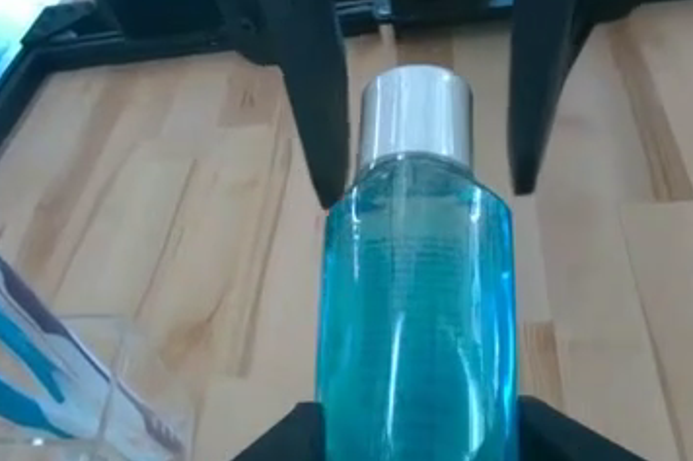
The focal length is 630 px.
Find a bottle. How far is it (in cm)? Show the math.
Location: (419, 292)
Opposite edges: (320, 328), (515, 324)
Size in the image = sqrt((515 - 320)^2 + (328 - 324)^2) = 195 px
Real size ≈ 3.3 cm
Depth = focal length * real size / size in the image = 630 * 3.3 / 195 = 10.7 cm
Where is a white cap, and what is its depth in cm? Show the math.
Location: (419, 98)
Opposite edges: (360, 118), (469, 116)
Size in the image = sqrt((469 - 360)^2 + (118 - 116)^2) = 109 px
Real size ≈ 2.1 cm
Depth = focal length * real size / size in the image = 630 * 2.1 / 109 = 12.1 cm
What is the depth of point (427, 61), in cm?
47.6
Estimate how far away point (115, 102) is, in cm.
51.4
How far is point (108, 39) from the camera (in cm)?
54.6
